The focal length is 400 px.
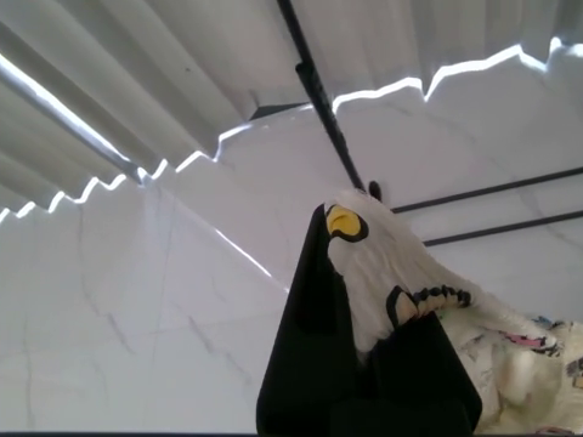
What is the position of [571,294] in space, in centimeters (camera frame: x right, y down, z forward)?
(76.0, 20.6, 102.8)

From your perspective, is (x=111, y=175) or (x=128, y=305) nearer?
(x=128, y=305)

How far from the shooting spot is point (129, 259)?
1.68 metres

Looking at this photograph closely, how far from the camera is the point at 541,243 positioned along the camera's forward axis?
3.671ft

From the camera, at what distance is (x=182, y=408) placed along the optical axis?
1283 mm

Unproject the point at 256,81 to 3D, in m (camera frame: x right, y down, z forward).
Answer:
(-0.139, -0.562, 1.635)

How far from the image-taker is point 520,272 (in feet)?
3.62

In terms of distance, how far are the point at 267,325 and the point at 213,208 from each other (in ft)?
1.88

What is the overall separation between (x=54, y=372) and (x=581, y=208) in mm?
1917

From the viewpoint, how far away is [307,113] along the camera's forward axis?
5.494 feet

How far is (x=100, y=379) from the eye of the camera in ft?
4.76

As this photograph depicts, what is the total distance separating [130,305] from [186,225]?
377 millimetres

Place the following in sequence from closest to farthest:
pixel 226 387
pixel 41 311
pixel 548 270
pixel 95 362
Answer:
pixel 548 270
pixel 226 387
pixel 95 362
pixel 41 311

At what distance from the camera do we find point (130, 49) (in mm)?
1367

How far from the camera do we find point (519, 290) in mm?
1084

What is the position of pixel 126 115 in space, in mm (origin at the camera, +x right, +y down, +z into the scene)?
(-640, -402, 1575)

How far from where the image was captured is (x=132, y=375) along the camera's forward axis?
141.0 centimetres

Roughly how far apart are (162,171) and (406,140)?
1.10 meters

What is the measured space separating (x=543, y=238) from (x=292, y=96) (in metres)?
1.09

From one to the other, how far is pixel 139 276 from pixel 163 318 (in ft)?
0.79

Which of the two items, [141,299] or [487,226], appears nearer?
[487,226]

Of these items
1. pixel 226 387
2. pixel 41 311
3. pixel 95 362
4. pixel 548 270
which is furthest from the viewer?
pixel 41 311

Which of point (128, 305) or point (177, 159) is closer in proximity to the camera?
point (128, 305)
